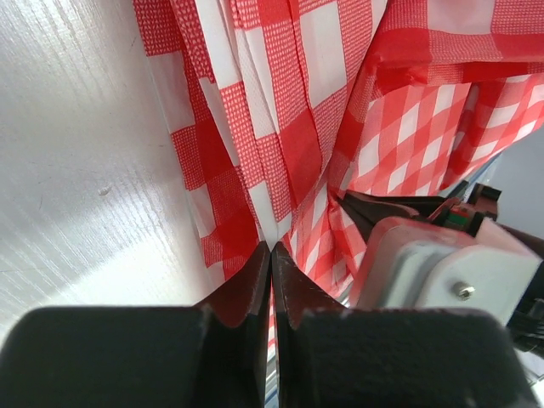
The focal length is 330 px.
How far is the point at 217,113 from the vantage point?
0.405 ft

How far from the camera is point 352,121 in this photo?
21.6cm

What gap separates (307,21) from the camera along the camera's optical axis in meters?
0.135

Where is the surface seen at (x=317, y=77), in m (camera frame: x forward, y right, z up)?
(0.156, 0.026, 0.065)

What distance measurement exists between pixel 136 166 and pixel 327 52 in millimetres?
102

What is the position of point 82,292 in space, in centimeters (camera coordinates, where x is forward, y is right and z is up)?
(14.8, -7.9, -3.4)

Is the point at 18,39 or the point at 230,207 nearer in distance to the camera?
the point at 18,39

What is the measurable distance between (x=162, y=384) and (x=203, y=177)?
13.5 cm

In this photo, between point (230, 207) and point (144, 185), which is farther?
point (230, 207)

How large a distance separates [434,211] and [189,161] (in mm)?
158

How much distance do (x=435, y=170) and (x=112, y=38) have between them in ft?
1.321

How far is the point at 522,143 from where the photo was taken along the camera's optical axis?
686 millimetres

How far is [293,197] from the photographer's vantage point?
0.167 meters

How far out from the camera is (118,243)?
0.147 metres

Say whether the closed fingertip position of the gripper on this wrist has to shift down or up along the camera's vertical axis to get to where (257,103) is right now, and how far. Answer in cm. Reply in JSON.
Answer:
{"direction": "up", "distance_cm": 6.0}

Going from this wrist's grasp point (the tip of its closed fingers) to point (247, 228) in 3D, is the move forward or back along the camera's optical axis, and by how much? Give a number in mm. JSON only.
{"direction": "forward", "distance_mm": 43}

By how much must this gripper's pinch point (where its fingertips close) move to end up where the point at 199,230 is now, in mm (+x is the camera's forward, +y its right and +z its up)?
(28, -32, 9)

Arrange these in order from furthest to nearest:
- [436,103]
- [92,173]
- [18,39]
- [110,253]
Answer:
[436,103] → [110,253] → [92,173] → [18,39]

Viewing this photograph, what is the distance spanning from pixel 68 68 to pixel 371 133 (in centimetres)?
21.8

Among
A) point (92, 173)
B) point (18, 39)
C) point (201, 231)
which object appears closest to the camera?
point (18, 39)

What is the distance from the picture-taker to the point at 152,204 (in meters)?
0.148

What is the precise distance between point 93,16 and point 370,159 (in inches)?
9.20

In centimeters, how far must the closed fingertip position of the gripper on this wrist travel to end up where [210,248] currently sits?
4.9

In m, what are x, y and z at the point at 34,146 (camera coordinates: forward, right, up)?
(0.105, -0.071, 0.022)

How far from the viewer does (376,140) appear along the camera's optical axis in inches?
10.77

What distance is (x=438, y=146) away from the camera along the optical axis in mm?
373
